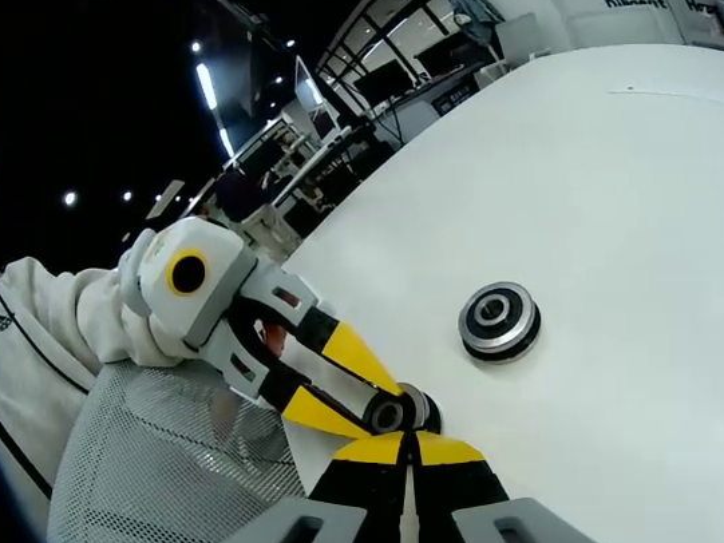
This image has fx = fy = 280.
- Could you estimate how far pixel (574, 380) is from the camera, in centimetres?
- 9.1 centimetres.
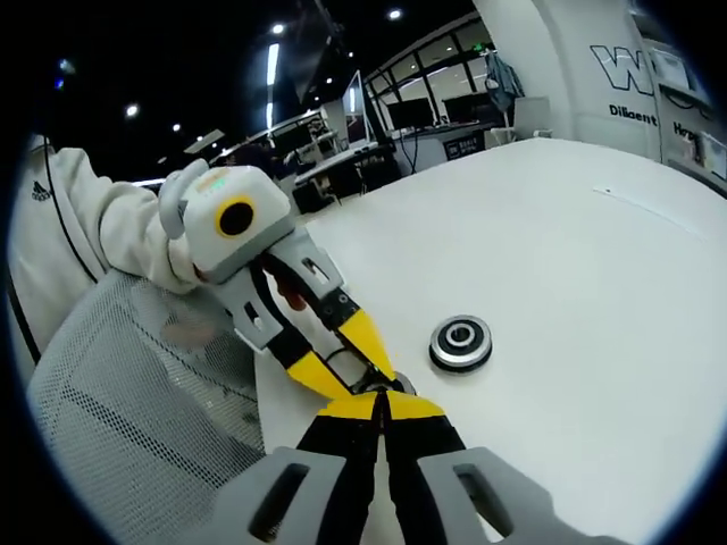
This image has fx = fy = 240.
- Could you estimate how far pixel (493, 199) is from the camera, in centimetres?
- 34.4 centimetres.
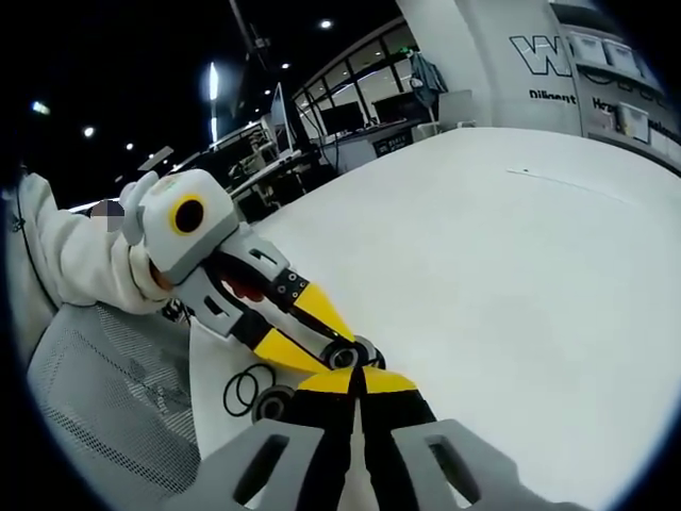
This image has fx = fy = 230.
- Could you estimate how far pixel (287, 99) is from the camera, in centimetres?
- 55.5 centimetres.
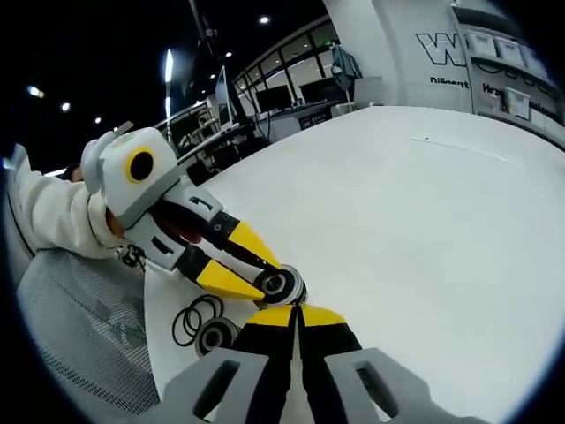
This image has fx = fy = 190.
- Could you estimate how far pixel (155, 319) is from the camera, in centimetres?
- 15.5 centimetres.
